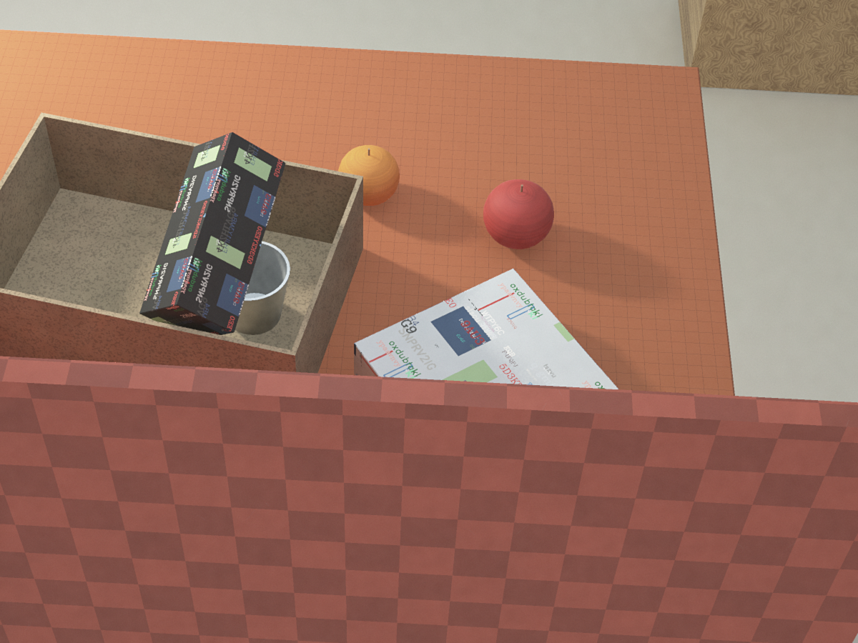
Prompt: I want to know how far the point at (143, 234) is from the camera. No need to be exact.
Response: The depth is 172 centimeters.

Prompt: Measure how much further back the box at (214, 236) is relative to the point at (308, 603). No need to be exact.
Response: Depth difference is 35 centimeters.

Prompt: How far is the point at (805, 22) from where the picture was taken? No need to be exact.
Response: It's about 299 centimeters away.

